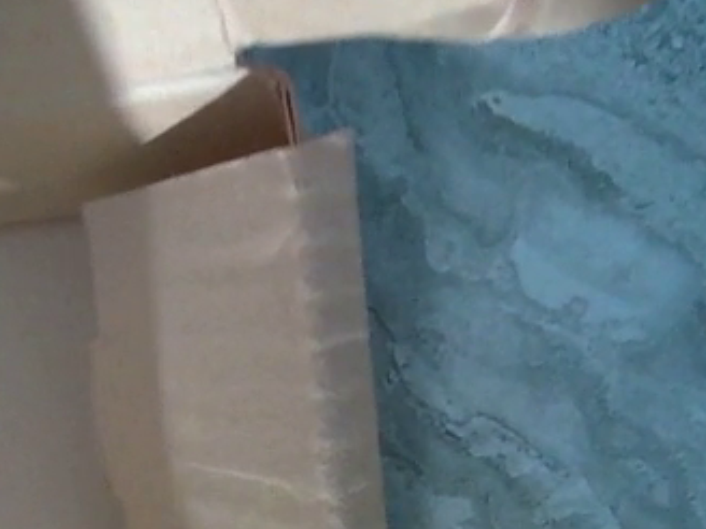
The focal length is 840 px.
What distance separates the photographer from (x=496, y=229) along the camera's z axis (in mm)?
114

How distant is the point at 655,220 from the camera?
0.372 ft

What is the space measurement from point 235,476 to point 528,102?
62 millimetres

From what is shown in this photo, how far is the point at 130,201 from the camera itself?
10.0 cm

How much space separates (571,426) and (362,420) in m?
0.047

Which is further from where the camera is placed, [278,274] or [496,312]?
[496,312]

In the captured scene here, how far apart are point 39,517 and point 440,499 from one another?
56mm

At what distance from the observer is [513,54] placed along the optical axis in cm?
11.3

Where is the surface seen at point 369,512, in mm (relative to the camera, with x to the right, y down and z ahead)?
(1, 23, 78)

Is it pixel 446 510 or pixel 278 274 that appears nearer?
pixel 278 274

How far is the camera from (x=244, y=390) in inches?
3.33

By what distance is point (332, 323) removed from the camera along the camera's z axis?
0.076 meters

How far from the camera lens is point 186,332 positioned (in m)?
0.093

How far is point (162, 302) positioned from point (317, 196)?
0.030 metres

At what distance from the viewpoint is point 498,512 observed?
0.114 meters

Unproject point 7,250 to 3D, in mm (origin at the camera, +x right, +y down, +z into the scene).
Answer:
(-48, -2, 114)

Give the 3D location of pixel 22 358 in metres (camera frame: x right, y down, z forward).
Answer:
(-0.046, 0.013, 0.114)

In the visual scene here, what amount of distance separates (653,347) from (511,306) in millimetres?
20

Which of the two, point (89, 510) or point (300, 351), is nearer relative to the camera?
point (300, 351)

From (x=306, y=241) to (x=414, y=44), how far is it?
0.049 meters

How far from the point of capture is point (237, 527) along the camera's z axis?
0.291 ft
